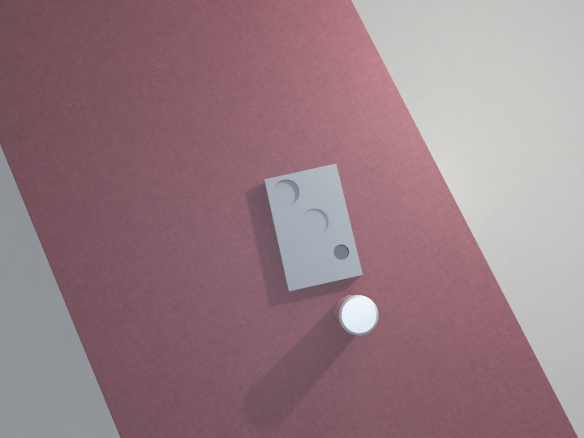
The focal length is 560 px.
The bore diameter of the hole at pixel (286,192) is 5.0 cm.
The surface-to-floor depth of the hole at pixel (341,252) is 1.9 cm.
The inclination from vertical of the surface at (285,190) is 90 degrees.
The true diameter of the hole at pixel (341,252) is 2.9 cm.
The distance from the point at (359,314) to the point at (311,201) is 23.9 cm.
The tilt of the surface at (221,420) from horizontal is 0 degrees.
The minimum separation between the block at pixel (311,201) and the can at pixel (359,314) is 3.1 cm.
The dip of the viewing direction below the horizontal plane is 82 degrees.
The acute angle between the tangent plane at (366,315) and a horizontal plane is 0 degrees.
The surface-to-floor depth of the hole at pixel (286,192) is 0.7 cm.
